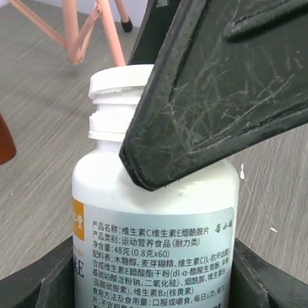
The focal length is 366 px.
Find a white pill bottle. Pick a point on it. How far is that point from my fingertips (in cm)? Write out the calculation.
Where the fingertips would meet: pixel (149, 240), depth ≈ 14.9 cm
White pill bottle: pixel (155, 271), depth ≈ 9.5 cm
Ahead = object depth − fingertip depth = 9.5 − 14.9 = -5.4 cm
Right of the fingertips ≈ 0.3 cm
Down from the fingertips ≈ 0.1 cm
Total distance = √(ahead² + right² + down²) = √((-5.4)² + 0.3² + 0.1²) = 5.4 cm
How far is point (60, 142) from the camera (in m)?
0.472
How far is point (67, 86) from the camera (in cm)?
55.2
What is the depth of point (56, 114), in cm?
50.9
